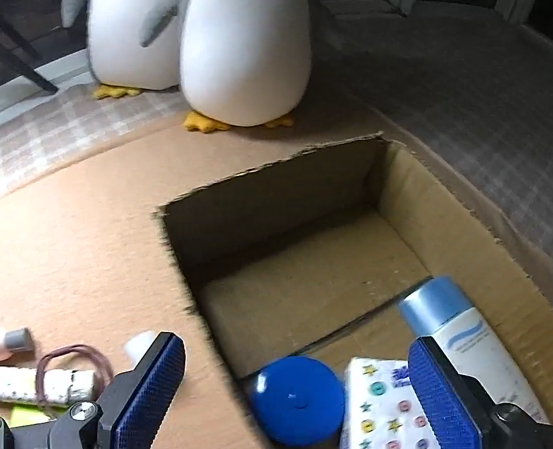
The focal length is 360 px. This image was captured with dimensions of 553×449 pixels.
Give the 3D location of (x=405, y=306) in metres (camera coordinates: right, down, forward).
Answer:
(0.079, 0.050, 0.206)

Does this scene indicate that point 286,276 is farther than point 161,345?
Yes

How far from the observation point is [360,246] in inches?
9.79

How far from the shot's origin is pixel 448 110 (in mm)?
412

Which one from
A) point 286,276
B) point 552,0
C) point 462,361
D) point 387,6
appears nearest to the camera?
point 462,361

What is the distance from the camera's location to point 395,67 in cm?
46.9

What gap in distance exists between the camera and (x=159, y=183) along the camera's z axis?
0.280 m

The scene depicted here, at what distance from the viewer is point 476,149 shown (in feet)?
1.192

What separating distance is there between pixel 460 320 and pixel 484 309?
3.3cm

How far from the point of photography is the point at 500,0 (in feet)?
3.077

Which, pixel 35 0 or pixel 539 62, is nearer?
pixel 35 0

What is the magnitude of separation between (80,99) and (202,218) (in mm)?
284

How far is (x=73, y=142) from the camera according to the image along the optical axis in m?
0.310

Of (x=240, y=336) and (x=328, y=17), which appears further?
(x=328, y=17)

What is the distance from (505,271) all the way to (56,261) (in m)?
0.304

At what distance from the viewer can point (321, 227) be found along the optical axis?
25.6 centimetres

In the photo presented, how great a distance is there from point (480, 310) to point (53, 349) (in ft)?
0.922

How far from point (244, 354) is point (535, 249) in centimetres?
27.8

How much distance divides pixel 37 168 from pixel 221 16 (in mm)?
217

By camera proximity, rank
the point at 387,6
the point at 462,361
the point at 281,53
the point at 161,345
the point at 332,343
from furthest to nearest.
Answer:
the point at 387,6 → the point at 281,53 → the point at 332,343 → the point at 462,361 → the point at 161,345

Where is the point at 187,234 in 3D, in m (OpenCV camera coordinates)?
(-0.052, 0.006, 0.205)

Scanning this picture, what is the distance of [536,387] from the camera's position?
0.561ft

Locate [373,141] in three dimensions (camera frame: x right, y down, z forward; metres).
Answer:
(0.066, -0.057, 0.235)
